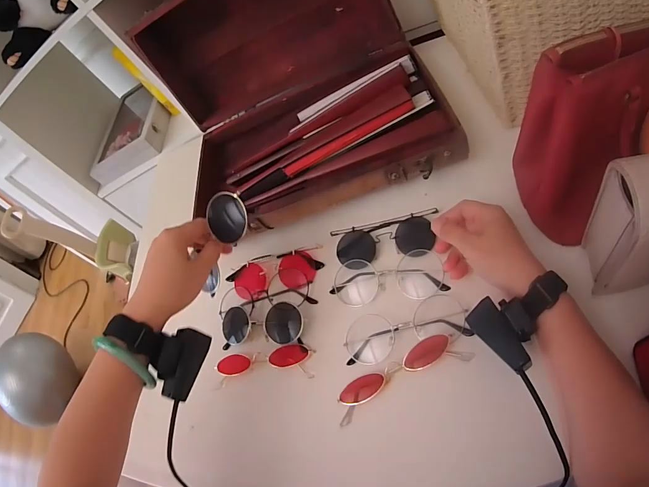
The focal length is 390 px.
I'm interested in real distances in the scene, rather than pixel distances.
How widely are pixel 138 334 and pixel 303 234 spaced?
0.240 meters

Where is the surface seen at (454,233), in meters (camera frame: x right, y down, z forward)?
(0.123, -0.008, 0.349)

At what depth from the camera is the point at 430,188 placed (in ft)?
1.453

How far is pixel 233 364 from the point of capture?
1.405ft

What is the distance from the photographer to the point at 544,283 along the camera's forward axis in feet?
0.910

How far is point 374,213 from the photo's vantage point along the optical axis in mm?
448

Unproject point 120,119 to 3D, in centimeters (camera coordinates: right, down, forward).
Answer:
(-51.8, -32.1, 85.3)

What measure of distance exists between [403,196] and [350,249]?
0.091 m

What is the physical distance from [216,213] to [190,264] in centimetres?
7.0

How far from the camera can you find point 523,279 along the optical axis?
0.957ft

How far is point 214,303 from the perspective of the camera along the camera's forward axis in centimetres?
47.3

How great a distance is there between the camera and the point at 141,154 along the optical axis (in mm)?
731

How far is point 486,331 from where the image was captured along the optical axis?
11.50 inches

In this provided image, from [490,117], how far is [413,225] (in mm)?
195

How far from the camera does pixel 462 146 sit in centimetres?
39.5

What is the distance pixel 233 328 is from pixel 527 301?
33.8cm

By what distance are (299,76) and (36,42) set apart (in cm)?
51.7

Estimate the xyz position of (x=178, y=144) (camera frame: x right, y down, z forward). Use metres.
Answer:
(-0.292, -0.201, 0.716)
